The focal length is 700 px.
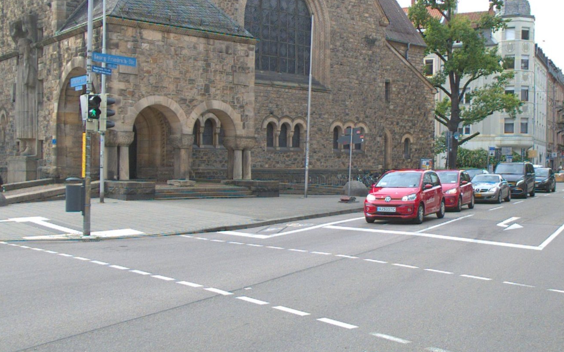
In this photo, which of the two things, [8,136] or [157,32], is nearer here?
[157,32]

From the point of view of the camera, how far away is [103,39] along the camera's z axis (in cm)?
2444

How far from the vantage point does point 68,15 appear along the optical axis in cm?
3184

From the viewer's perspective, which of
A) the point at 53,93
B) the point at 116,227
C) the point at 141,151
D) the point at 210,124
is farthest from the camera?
the point at 210,124

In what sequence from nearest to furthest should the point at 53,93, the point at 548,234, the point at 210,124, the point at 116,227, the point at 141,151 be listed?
the point at 548,234 → the point at 116,227 → the point at 53,93 → the point at 141,151 → the point at 210,124

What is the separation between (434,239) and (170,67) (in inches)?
659

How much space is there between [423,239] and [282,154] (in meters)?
26.7

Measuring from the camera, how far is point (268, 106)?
41.1 m

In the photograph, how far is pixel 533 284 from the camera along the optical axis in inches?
366

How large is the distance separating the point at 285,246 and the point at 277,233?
2.87m

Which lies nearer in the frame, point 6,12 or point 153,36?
point 153,36

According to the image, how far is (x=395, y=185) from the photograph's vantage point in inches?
846

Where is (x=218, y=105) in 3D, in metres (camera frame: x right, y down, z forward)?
(-2.77, -2.93, 30.44)

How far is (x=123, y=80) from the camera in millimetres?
27624

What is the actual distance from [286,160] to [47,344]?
118 feet

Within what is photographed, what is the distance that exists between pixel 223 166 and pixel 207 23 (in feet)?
34.3

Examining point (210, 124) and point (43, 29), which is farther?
point (210, 124)

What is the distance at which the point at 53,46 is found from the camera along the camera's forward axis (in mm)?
31834

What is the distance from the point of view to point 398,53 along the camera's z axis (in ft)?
178

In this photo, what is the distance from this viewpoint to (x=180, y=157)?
29.9 m

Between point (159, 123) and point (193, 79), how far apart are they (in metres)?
5.85

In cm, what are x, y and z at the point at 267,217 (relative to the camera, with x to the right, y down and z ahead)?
(-41, 118, 2062)

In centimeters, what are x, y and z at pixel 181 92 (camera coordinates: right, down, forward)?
(-421, -334, 2929)
